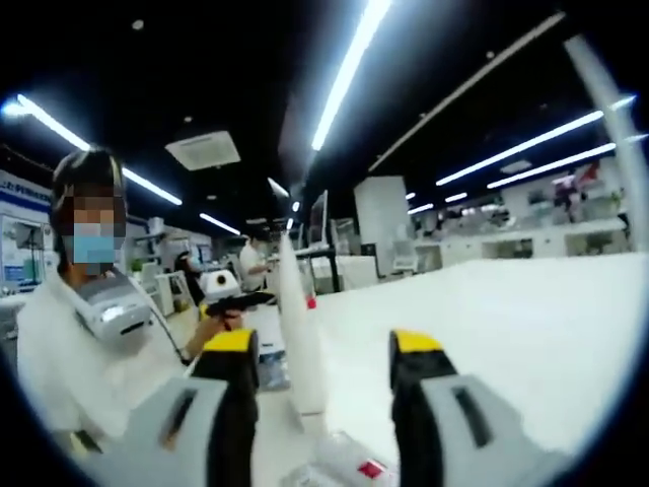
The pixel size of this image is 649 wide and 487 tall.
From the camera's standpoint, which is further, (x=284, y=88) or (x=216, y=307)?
(x=284, y=88)

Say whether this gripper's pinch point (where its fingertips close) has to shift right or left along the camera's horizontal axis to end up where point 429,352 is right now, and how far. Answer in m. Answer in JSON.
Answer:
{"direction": "right", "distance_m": 0.034}

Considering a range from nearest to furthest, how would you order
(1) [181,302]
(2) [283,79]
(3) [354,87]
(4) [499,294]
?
(4) [499,294] < (2) [283,79] < (3) [354,87] < (1) [181,302]

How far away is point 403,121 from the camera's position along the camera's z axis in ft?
9.03

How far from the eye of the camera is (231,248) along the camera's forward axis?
5430 mm

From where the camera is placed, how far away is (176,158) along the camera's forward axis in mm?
2478

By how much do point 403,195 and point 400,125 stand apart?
87.17 inches

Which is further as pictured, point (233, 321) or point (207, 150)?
point (207, 150)

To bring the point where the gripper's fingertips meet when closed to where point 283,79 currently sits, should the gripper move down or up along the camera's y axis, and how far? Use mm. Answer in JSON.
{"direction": "up", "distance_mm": 1761}

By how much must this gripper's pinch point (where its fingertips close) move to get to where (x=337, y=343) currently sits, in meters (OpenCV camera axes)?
(0.015, 0.129, 0.220)

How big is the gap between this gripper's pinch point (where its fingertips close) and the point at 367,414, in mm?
126

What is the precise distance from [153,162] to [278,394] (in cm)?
392.7

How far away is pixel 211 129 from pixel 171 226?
3907 millimetres

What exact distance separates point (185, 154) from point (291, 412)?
332.7 centimetres

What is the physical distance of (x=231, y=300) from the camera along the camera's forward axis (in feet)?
1.40

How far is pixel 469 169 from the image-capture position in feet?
13.13

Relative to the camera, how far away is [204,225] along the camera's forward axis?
17.414ft

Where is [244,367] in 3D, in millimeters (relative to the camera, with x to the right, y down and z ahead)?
(-32, 53, 72)

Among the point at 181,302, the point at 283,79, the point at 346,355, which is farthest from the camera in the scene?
the point at 181,302

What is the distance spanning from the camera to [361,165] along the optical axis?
441.0 cm

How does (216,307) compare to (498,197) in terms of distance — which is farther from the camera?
(498,197)

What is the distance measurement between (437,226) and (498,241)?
297.7cm

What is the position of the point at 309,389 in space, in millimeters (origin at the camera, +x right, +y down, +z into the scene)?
(-10, 116, 136)

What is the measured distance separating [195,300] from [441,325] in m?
1.74

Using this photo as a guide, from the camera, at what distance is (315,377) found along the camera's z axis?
14.1 cm

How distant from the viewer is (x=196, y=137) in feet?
7.05

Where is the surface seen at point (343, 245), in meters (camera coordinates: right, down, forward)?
(0.503, 0.111, 5.154)
